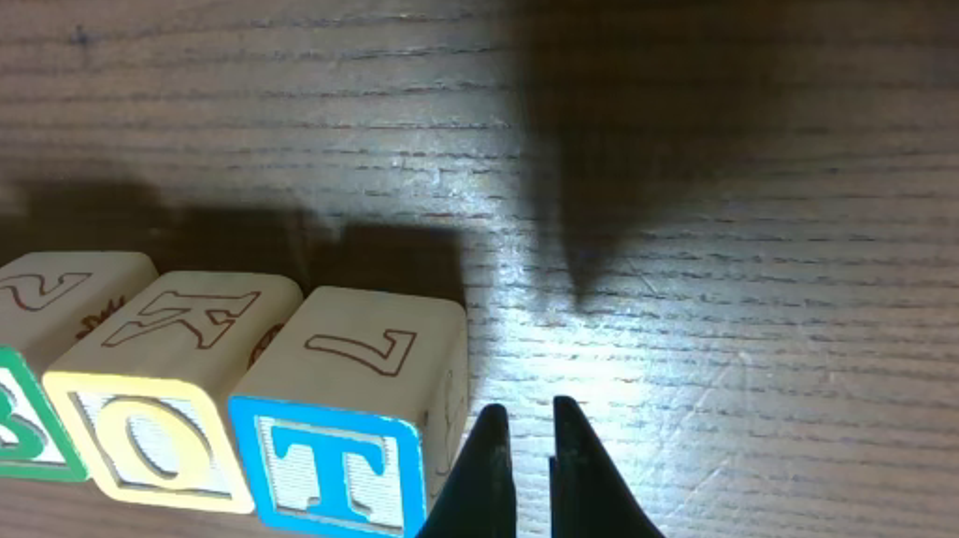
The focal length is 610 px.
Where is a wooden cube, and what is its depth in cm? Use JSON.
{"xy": [6, 325], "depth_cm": 9.8}
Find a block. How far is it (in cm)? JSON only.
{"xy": [139, 385], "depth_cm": 9.0}
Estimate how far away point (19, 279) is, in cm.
11.1
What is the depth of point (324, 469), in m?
0.092
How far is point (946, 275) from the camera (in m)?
0.094
